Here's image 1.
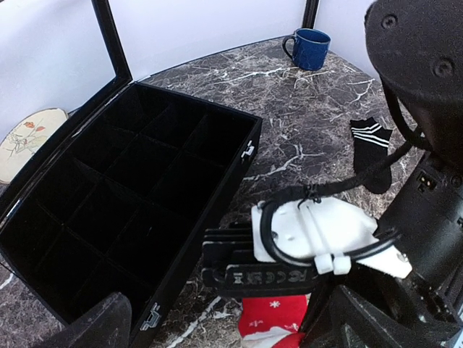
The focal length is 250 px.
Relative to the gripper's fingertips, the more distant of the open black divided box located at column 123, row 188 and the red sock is the open black divided box.
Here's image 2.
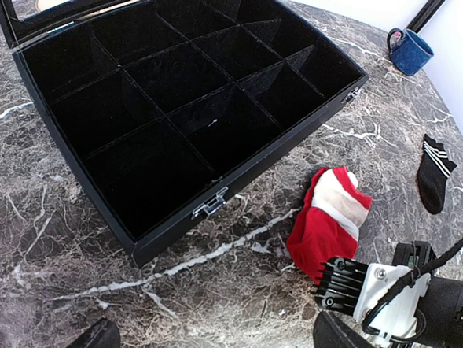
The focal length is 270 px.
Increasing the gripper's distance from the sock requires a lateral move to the left.
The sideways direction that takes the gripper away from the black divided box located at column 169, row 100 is right.
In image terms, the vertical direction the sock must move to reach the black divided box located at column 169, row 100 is up.
